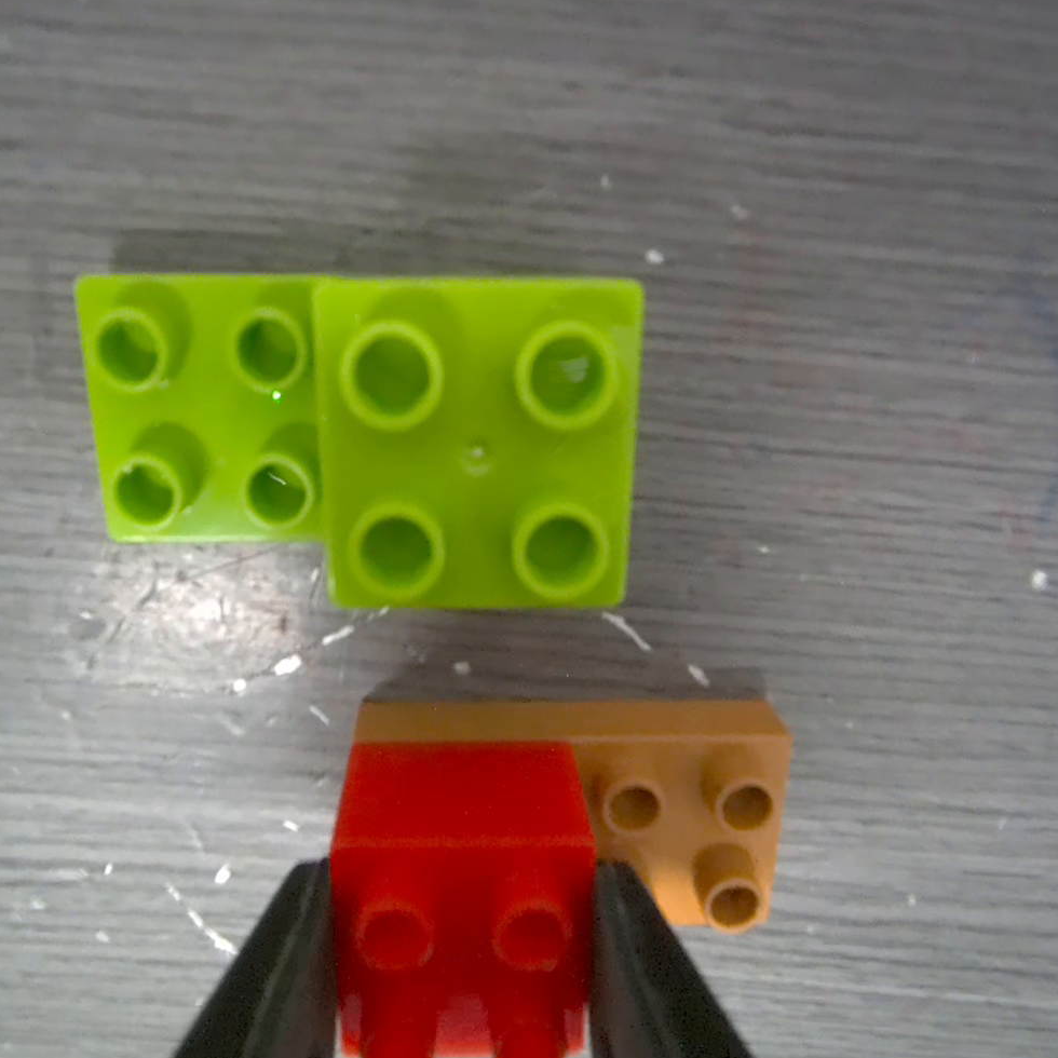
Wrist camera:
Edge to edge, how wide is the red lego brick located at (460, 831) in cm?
2.9 centimeters

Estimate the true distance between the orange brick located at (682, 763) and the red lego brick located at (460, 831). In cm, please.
3.4 centimeters

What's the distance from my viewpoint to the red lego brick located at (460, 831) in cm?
8.4 centimeters

